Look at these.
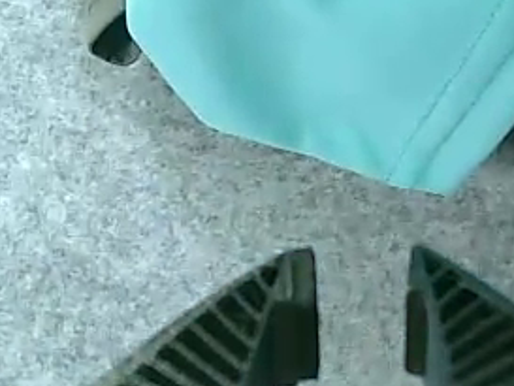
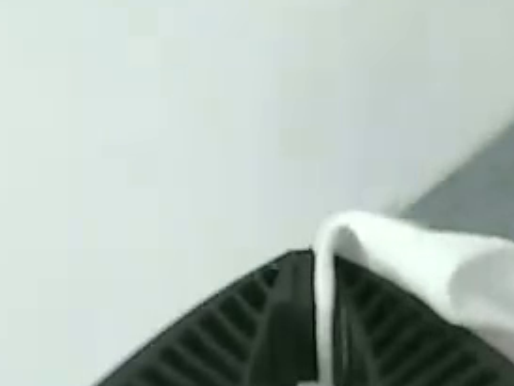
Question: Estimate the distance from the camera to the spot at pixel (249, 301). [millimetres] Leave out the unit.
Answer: 126

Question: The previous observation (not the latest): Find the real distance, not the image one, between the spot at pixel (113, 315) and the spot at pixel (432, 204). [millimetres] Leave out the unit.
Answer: 117

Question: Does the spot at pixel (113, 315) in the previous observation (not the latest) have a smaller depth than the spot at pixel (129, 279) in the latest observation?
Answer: Yep

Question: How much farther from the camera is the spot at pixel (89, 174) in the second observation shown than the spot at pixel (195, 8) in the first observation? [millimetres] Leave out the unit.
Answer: 335

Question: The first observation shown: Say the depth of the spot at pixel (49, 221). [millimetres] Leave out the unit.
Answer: 320

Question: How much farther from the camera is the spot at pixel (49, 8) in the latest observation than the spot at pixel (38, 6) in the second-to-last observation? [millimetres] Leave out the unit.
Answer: 133

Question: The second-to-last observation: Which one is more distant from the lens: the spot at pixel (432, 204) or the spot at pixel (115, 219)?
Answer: spot at pixel (115, 219)

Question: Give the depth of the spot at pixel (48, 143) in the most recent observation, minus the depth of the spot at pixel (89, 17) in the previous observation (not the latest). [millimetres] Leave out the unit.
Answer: 219

